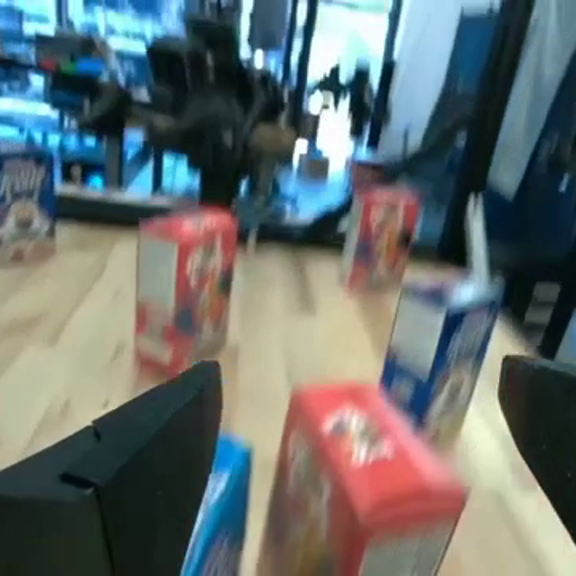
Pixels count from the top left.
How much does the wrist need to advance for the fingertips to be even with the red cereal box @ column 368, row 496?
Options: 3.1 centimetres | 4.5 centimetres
4.5 centimetres
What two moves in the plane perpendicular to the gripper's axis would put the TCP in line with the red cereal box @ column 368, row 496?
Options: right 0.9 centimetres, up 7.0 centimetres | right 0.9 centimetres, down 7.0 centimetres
right 0.9 centimetres, down 7.0 centimetres
